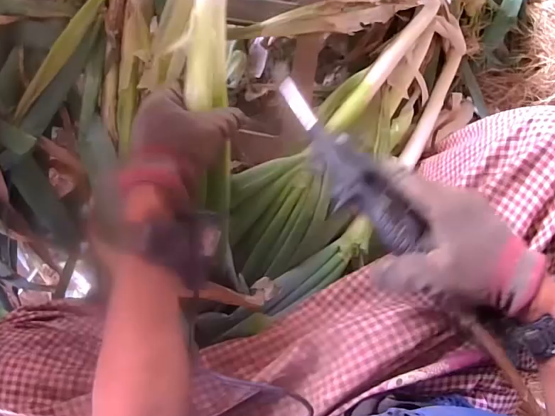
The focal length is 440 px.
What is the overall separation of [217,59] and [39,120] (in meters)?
0.236

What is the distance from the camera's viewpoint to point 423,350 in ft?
1.184

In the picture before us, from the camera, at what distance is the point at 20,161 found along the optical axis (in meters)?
0.471

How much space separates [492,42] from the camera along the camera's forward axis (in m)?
0.715

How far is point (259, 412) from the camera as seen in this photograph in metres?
0.374

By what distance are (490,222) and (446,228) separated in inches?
1.35

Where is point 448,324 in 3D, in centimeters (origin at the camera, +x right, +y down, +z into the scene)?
(15.4, 10.3, 35.8)

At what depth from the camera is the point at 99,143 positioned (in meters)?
0.483

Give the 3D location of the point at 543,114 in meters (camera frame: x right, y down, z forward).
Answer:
(0.261, -0.087, 0.357)

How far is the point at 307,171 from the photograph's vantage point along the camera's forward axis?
50.6cm

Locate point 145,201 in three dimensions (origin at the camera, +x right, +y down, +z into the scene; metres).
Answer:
(-0.101, -0.005, 0.324)

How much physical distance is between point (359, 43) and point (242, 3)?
0.189 m

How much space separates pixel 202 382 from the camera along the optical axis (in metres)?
0.378

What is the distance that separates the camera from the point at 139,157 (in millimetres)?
335

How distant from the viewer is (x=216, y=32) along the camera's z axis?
16.21 inches

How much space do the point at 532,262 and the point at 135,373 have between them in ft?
0.977
